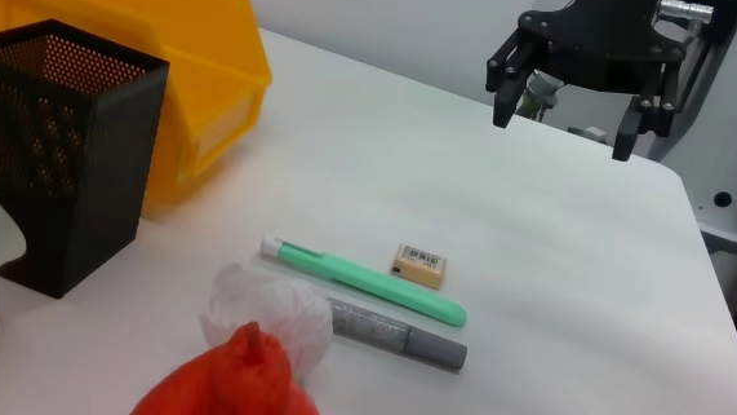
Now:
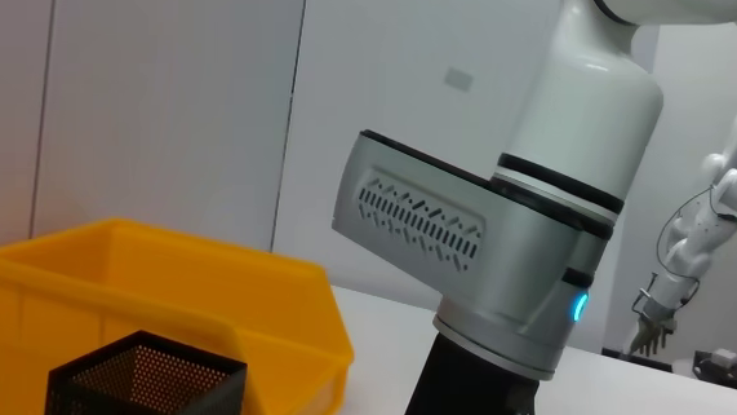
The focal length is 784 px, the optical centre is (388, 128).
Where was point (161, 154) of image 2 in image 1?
out of view
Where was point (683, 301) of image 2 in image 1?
[565, 81]
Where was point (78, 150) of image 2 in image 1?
out of view
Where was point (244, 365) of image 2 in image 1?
[166, 63]
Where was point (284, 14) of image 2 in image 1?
out of view
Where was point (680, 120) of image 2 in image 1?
out of view
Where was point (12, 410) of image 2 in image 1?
out of view
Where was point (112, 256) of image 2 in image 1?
out of view
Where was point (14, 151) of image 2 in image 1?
out of view
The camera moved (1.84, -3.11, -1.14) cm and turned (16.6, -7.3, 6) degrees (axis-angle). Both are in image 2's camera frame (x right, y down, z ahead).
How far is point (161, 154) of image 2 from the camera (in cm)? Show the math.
In image 1: out of view, so can't triangulate
Depth ≈ 71.3 cm
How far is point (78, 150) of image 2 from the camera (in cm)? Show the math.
In image 1: out of view, so can't triangulate
Depth ≈ 60.3 cm
